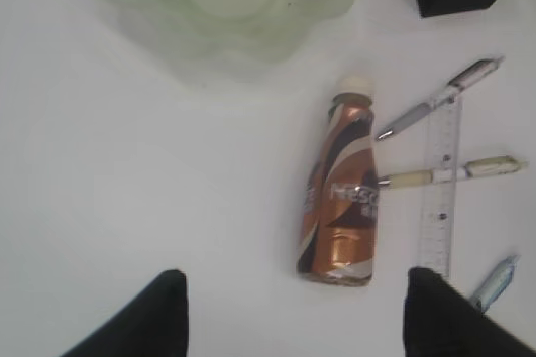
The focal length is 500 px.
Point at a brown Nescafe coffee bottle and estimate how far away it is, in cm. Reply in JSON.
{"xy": [340, 208], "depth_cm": 35.5}
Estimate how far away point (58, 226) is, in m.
0.375
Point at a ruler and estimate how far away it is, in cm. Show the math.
Position in the image: (443, 127)
Endpoints: (426, 185), (455, 187)
Apparent size = √((455 − 426)² + (187 − 185)²) = 29 px
Actual size ≈ 2.6 cm
Distance from the camera = focal length × actual size / apparent size = 500 × 2.6 / 29 = 44.8 cm
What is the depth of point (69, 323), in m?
0.361
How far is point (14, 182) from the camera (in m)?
0.377
